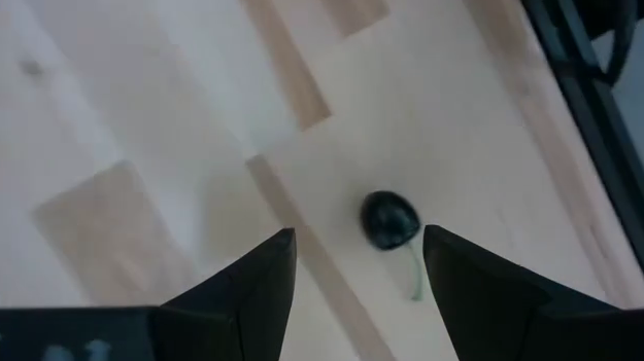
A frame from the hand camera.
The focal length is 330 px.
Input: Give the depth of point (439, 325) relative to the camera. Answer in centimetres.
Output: 15.3 cm
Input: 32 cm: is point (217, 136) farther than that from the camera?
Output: Nope
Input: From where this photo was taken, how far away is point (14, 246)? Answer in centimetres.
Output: 14.1 cm
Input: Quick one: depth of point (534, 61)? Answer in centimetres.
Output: 14.5 cm
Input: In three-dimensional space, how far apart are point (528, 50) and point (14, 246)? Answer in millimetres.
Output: 235 mm
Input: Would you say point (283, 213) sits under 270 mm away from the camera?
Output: Yep
